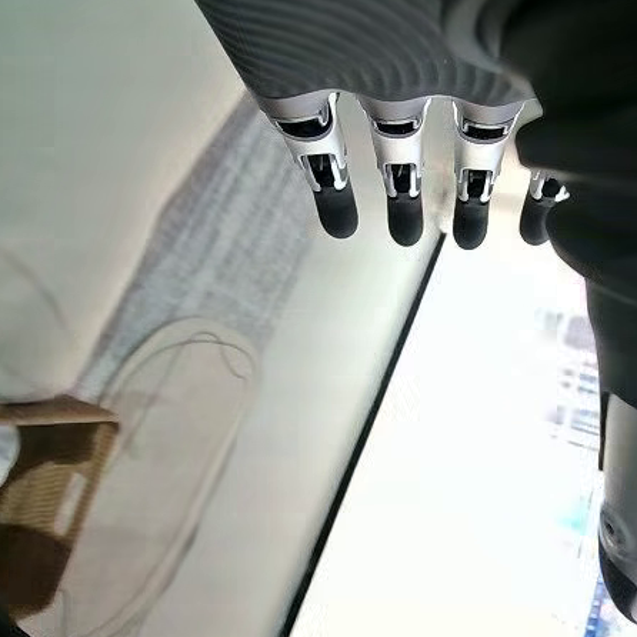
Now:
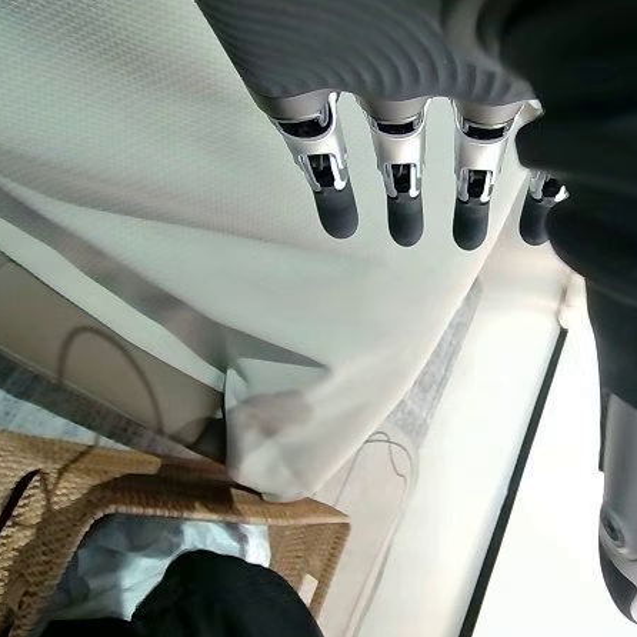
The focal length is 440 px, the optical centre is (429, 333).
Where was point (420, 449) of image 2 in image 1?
[264, 351]
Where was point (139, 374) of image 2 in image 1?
out of view
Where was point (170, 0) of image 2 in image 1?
out of view
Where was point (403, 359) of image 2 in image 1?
[92, 240]
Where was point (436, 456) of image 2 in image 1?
[287, 357]
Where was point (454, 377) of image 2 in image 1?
[306, 278]
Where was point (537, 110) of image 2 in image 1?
on the gripper
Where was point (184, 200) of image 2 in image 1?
out of view
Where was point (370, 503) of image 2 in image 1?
[201, 404]
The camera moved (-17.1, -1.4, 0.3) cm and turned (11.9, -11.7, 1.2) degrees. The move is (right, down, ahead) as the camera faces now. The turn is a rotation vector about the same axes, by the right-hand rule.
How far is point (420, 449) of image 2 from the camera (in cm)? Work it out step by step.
Match in image 1: (264, 351)
Lens distortion: small
Corrected for the turn = (264, 351) rotated by (-11.9, 11.7, -1.2) degrees = (359, 444)
Parallax in x = 359 - 420 = -61 px
Pixels from centre = 359 - 429 = -70 px
Depth = (focal length * move right - pixels from centre * move ahead) / parallax = (440 * (-17.1) - (-70) * 0.3) / (-61) = (-7524 - (-21)) / (-61) = -7503 / (-61) = 123.0 cm
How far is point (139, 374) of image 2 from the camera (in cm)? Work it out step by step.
Match in image 1: out of view, so can't triangulate
Depth: about 35.4 cm
